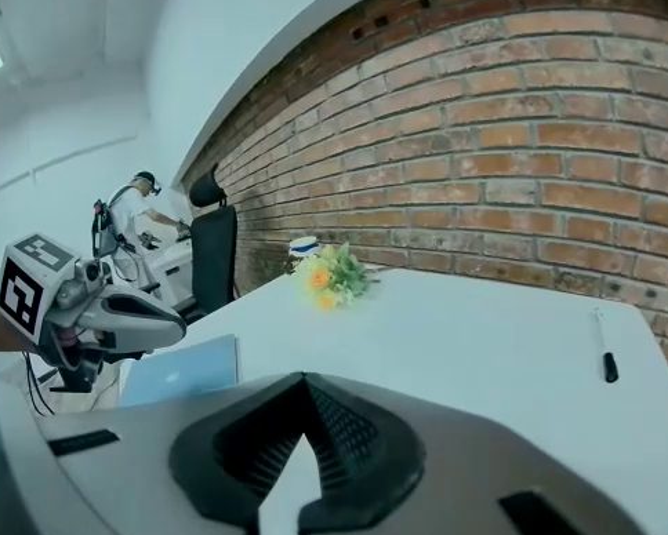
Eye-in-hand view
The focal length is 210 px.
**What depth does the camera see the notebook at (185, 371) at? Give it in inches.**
10.5 in.

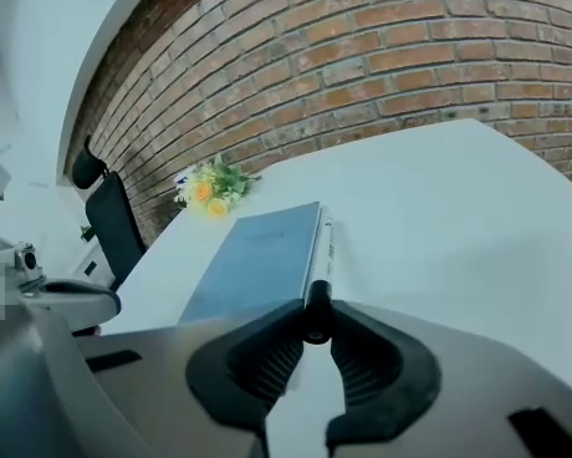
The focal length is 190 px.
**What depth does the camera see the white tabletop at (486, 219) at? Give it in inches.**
4.8 in.

